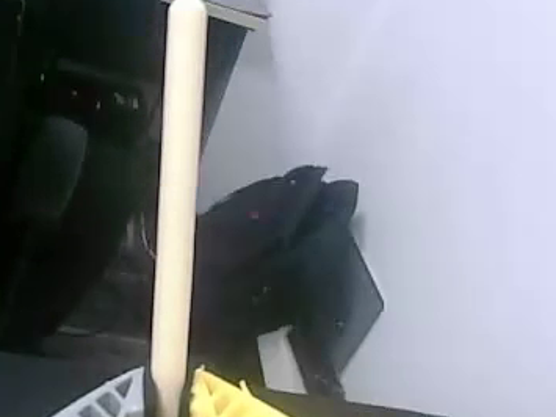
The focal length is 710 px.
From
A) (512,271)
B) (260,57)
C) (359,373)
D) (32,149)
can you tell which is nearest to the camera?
(32,149)

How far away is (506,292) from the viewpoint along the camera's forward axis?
0.96 meters

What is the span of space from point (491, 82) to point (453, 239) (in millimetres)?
229

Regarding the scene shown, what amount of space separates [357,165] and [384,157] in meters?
0.08

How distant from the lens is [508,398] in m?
0.93

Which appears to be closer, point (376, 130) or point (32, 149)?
point (32, 149)

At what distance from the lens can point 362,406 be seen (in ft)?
2.02

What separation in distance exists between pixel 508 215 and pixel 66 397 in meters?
0.67

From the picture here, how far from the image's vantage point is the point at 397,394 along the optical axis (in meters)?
1.13

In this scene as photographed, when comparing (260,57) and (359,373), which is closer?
(359,373)

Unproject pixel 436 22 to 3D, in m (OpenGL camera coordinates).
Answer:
(0.252, 0.295, -1.176)

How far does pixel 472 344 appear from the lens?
3.269 feet

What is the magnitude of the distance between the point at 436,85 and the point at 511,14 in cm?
16.1

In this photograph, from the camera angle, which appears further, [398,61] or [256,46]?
[256,46]

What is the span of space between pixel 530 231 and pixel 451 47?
0.34 meters

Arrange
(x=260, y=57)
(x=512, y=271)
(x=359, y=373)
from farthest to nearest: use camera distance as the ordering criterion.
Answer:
(x=260, y=57)
(x=359, y=373)
(x=512, y=271)

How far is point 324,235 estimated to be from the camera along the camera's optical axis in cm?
132.7

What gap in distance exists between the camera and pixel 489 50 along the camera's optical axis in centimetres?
105.6

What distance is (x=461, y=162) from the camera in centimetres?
107.1

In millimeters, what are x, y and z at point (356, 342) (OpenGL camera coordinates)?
(139, -237, -1245)

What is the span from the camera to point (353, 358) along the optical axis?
125.3 cm

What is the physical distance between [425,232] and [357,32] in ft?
1.49

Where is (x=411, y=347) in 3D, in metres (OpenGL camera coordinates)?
(0.210, -0.219, -1.113)
